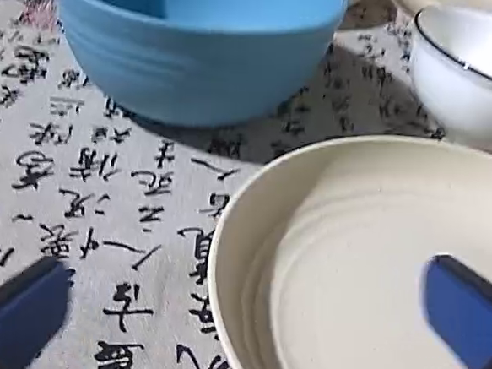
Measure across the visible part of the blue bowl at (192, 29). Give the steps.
Real size ~ 12.7 cm
Edge pixels: (60, 19), (329, 42)
Size in the image = sqrt((329 - 60)**2 + (42 - 19)**2) = 270 px
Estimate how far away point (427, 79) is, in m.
0.34
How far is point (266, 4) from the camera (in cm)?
37.5
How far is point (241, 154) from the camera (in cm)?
31.2
